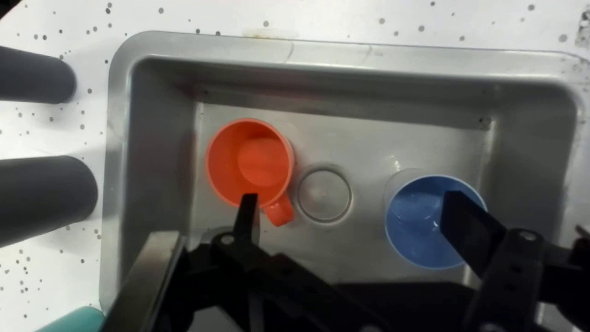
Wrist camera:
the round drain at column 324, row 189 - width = 3.9 cm
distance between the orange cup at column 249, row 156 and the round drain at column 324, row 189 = 6.3 cm
